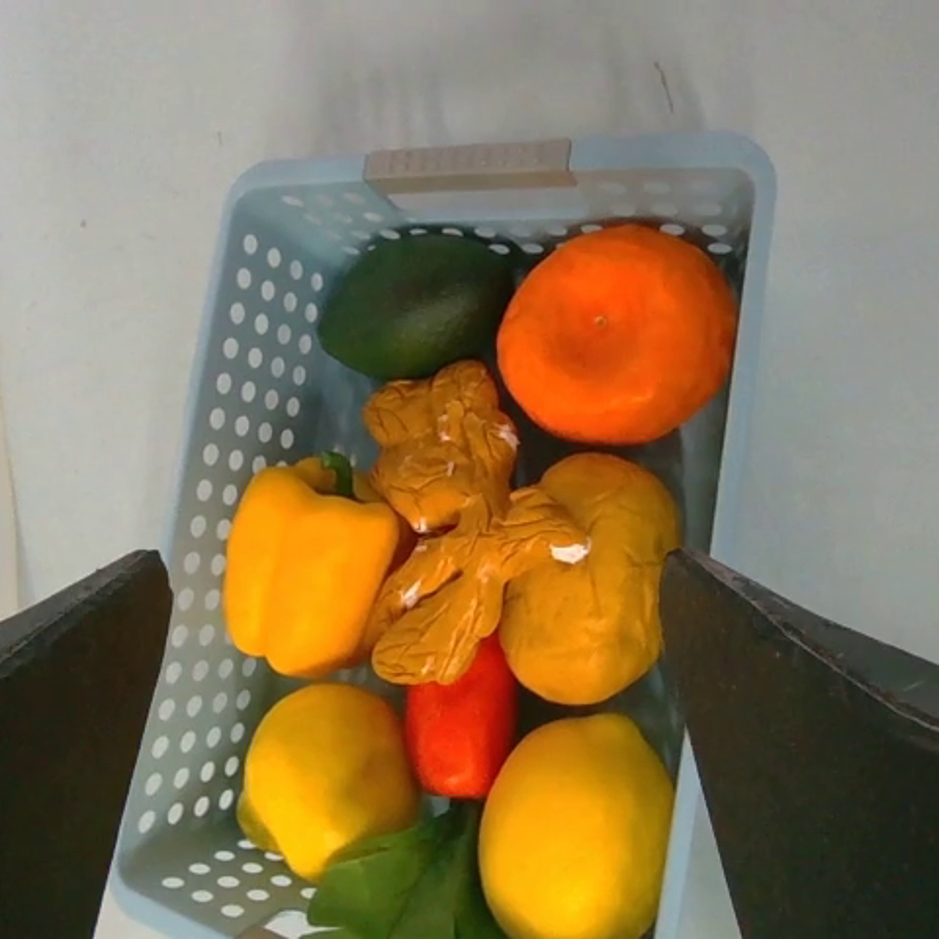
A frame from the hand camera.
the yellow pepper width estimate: 61 millimeters
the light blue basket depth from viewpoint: 297 millimeters
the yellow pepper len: 88 millimeters
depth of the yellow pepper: 315 millimeters
